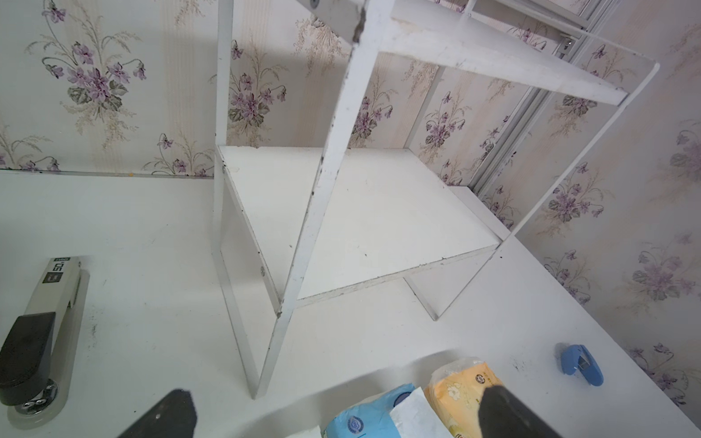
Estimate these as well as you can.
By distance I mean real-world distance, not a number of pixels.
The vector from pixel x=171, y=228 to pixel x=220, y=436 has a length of 27.5 cm.
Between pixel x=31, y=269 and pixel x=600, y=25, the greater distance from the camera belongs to pixel x=600, y=25.
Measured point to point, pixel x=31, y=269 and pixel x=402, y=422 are 42.9 cm apart.
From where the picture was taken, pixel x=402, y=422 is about 27.5 cm away.
